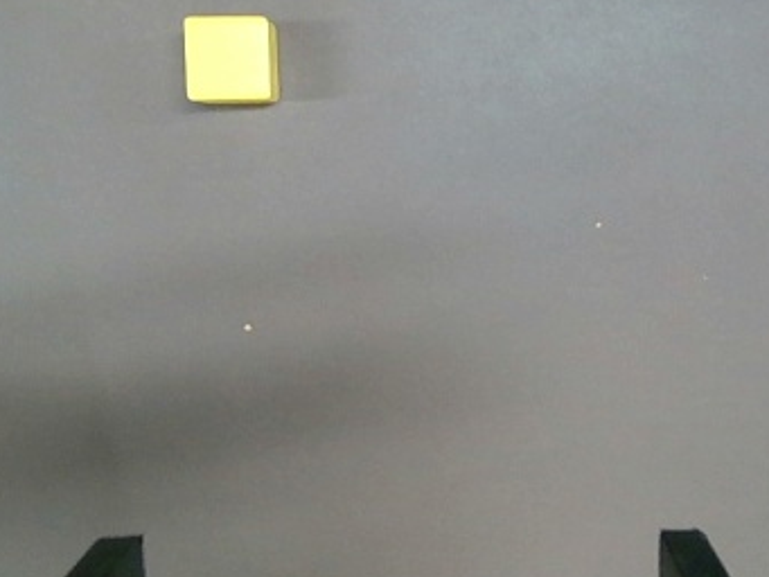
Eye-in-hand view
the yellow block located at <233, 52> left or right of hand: left
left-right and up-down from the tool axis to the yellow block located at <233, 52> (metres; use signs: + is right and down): [-0.121, -0.124]
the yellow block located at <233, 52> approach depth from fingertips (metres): 0.374
